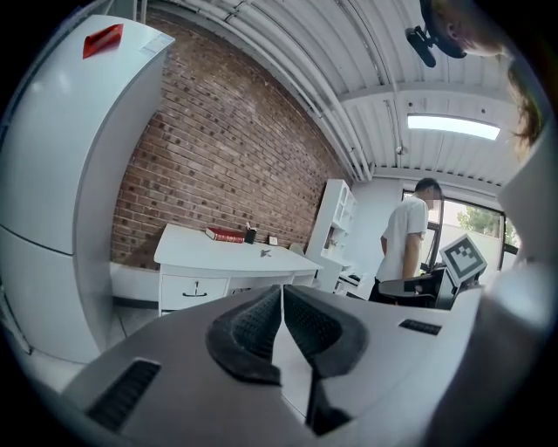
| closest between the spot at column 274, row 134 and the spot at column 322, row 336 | the spot at column 322, row 336 |
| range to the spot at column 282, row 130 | 1.2 m |
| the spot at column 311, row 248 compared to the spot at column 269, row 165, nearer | the spot at column 269, row 165 |
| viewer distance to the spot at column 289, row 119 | 1.3 m |
